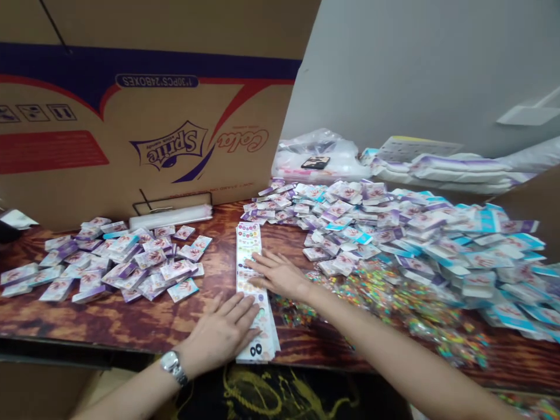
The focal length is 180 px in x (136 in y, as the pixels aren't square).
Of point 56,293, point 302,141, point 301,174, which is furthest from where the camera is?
point 302,141

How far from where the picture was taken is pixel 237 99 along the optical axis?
387 mm

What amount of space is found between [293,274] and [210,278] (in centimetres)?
21.0

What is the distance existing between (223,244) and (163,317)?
253 millimetres

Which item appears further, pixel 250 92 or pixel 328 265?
pixel 328 265

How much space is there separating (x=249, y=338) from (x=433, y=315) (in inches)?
15.87

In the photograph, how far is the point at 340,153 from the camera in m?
0.815

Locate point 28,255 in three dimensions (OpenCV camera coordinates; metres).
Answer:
(-0.672, 0.166, 0.336)

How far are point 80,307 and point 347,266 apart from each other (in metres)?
0.619

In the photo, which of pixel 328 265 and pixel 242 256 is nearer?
pixel 242 256

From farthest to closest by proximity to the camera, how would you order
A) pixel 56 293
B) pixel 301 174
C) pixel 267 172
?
pixel 301 174, pixel 267 172, pixel 56 293

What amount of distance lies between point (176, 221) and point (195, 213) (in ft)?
0.220

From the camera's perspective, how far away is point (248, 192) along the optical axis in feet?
2.139

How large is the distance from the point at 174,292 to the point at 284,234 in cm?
36.7

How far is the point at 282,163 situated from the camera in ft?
2.276

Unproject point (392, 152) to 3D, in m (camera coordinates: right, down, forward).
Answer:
(0.373, -0.268, 0.766)

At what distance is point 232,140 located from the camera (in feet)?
1.494

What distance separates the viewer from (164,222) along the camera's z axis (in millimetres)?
491

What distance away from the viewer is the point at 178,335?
310 mm

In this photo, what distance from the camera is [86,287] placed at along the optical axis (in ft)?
1.012

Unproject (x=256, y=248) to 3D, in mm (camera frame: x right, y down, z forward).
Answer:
(-60, 130, 462)

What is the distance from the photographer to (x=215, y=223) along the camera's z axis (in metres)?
0.565

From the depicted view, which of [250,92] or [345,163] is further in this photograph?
[345,163]
